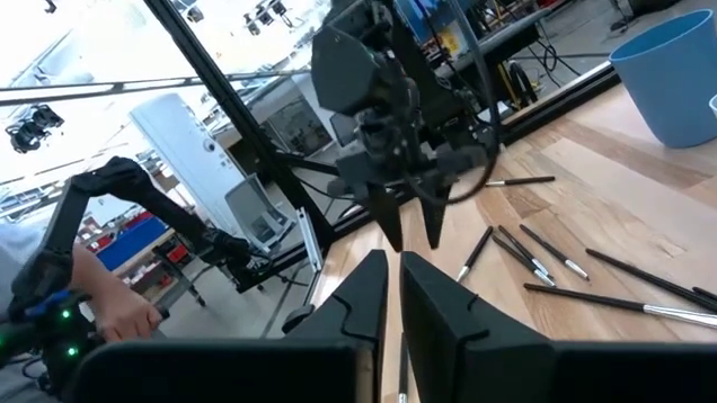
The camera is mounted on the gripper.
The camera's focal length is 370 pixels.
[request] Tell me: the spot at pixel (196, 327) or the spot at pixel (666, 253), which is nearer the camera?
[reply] the spot at pixel (666, 253)
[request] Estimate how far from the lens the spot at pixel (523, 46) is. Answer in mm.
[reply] 1085 millimetres
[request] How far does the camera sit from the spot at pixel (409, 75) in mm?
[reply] 682 millimetres
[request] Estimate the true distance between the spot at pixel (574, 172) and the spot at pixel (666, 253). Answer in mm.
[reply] 213 millimetres
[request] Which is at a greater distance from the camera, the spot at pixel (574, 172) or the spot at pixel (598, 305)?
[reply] the spot at pixel (574, 172)
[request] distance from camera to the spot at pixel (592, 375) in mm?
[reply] 36 millimetres
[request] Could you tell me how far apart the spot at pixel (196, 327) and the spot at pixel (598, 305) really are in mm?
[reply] 4077 millimetres
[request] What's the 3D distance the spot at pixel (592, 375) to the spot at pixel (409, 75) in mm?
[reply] 696 millimetres
